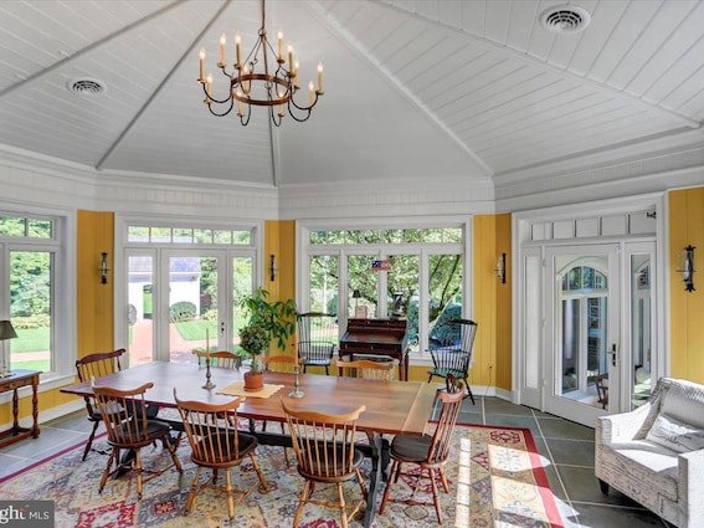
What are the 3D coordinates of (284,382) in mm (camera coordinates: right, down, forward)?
(-591, 1045, 3920)

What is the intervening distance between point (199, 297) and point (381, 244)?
276cm

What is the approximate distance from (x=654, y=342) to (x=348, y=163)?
4.11 meters

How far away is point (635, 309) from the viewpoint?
449cm

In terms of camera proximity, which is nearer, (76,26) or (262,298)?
(76,26)

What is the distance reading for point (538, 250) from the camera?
17.9ft

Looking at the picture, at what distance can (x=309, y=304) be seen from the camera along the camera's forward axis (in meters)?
6.81

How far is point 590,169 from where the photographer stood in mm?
4787

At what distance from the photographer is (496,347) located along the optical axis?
6.00m

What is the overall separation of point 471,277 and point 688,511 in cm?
365

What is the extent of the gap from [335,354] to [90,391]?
3603mm

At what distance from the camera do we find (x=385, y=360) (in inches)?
252

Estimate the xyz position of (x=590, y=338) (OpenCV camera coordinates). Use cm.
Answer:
(270, 84, 490)

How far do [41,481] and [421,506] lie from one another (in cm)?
311

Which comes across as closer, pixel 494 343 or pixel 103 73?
pixel 103 73

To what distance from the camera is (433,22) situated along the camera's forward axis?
3.33m

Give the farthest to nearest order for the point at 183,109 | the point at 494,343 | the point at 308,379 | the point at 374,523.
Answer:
the point at 494,343
the point at 183,109
the point at 308,379
the point at 374,523

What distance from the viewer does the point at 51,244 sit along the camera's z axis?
5.48 meters

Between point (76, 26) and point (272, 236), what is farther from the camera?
point (272, 236)

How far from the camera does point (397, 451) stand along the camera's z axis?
323 centimetres

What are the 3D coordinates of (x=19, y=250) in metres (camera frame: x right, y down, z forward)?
(-3.80, -0.16, 5.16)

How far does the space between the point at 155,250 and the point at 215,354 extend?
7.95 feet

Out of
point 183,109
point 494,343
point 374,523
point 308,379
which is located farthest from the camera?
point 494,343
